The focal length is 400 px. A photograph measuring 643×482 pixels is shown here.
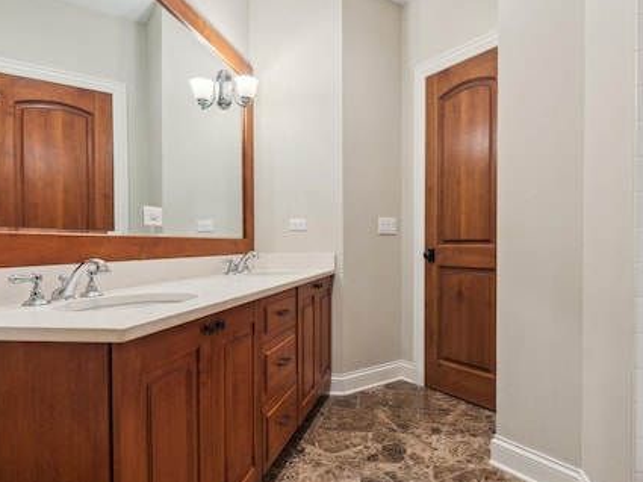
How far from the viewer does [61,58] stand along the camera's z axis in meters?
1.48

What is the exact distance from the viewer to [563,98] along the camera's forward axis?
1.42m

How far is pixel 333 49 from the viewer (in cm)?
269

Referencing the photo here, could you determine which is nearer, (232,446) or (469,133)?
(232,446)

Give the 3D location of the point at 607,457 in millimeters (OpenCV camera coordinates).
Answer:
(928, 702, 1164)

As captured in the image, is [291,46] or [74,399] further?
[291,46]

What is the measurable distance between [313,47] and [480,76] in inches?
44.0

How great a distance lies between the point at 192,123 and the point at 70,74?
753mm

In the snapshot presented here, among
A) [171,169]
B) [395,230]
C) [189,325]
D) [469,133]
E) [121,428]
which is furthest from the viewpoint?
[395,230]

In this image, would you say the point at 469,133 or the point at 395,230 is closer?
the point at 469,133

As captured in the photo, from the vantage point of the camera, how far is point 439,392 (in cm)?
258

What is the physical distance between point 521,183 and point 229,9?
6.80ft

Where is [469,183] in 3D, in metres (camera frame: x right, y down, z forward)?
(0.95, -0.36, 2.42)

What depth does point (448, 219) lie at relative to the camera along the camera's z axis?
2555 mm

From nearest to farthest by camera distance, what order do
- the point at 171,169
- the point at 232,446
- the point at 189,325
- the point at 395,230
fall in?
1. the point at 189,325
2. the point at 232,446
3. the point at 171,169
4. the point at 395,230

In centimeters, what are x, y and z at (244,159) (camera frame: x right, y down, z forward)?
(-48, -54, 275)

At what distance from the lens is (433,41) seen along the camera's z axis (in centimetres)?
265

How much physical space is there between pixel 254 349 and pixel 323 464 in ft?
2.33

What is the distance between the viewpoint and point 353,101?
2702 mm

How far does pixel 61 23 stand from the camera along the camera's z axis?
4.82 feet

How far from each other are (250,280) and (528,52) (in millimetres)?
1578

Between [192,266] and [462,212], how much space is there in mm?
1604

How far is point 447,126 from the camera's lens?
8.46 ft
